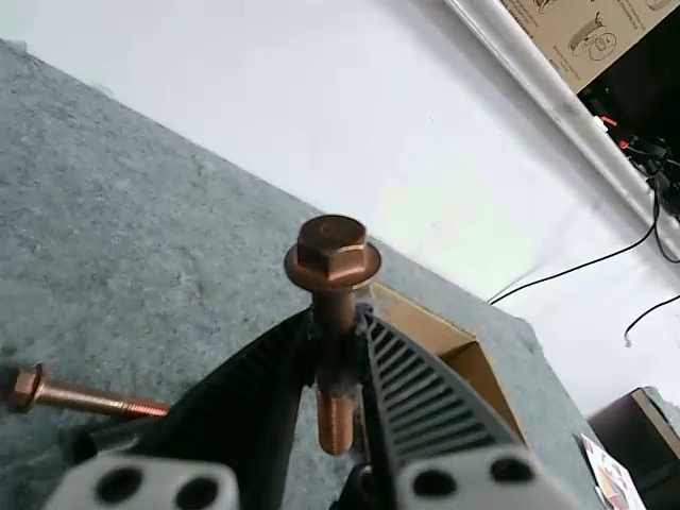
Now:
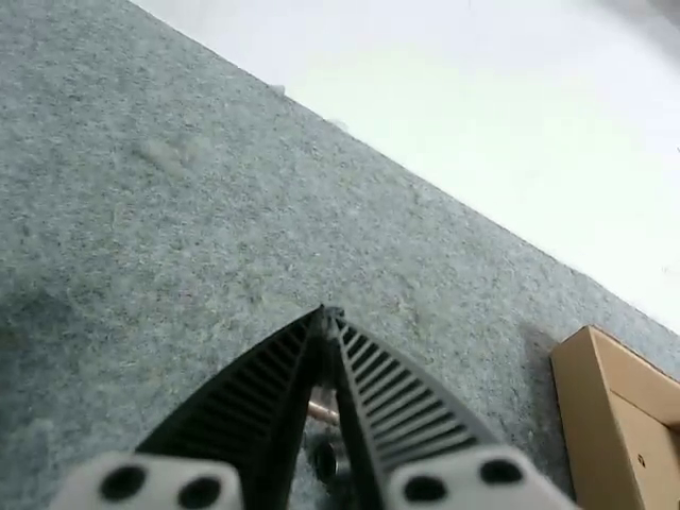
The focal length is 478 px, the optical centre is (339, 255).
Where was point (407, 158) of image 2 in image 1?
[187, 128]
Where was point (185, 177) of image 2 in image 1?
out of view
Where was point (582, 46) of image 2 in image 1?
[342, 18]
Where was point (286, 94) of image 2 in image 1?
[29, 51]
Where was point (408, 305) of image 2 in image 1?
[191, 277]
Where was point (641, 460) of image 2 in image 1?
hidden
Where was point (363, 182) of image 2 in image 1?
[136, 152]
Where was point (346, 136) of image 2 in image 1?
[113, 103]
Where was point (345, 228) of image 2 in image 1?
[113, 202]
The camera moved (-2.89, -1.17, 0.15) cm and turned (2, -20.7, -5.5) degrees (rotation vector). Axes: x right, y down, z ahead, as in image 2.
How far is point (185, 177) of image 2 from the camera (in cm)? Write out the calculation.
Match in image 1: out of view, so can't triangulate
Depth by eye ≈ 29.3 cm
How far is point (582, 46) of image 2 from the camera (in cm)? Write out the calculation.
Match in image 1: (342, 18)
Lens distortion: small
With the camera's turn undone = (342, 18) rotated by (-2, 20.7, 5.5) degrees = (546, 31)
Parallax in x = 546 - 582 = -36 px
Pixels from centre = 546 - 339 = 207 px
Depth = (focal length * move right - pixels from centre * move ahead) / parallax = (478 * (-2.89) - 207 * 0.15) / (-36) = (-1381.42 - 31.05) / (-36) = -1412.47 / (-36) = 39.2 cm
